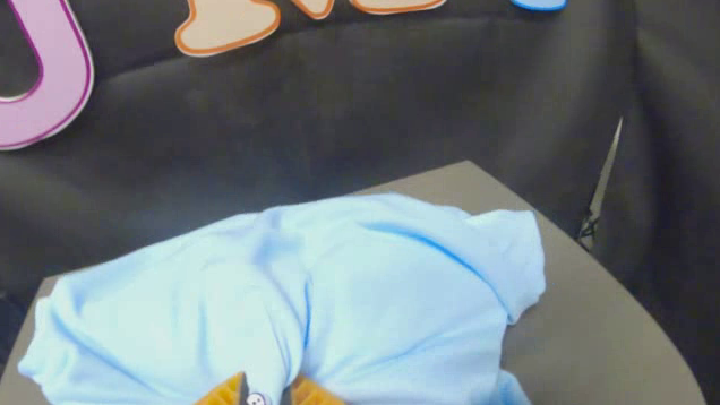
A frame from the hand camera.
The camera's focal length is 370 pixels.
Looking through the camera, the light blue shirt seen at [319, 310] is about 147 millimetres away.
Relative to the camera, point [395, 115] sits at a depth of 478 millimetres.
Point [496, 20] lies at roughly 430 millimetres from the camera.
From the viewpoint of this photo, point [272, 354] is 125 millimetres away.
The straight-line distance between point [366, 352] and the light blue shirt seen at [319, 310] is 28 millimetres.
